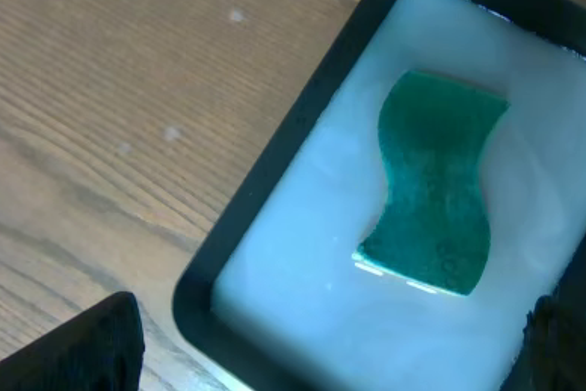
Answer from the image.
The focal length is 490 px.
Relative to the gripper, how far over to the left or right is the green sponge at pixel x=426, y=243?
Right by 49 millimeters
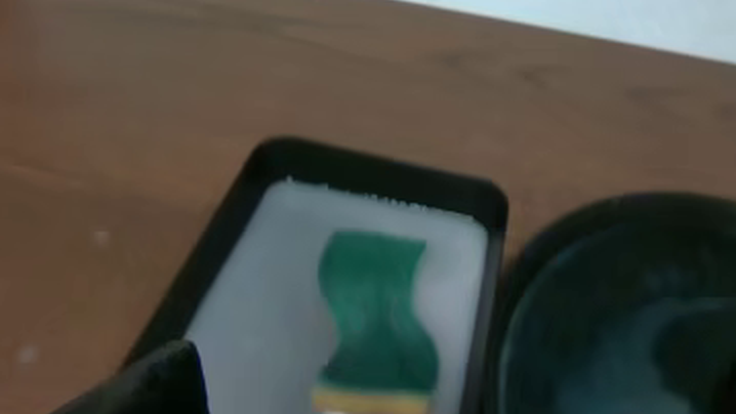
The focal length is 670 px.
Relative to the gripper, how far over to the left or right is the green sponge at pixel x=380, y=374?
Left by 47 millimeters
